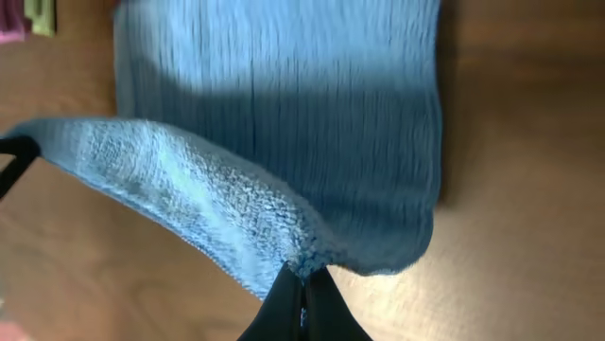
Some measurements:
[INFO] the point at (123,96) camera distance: 305 mm.
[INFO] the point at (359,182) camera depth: 178 mm.
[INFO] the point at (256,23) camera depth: 202 mm.
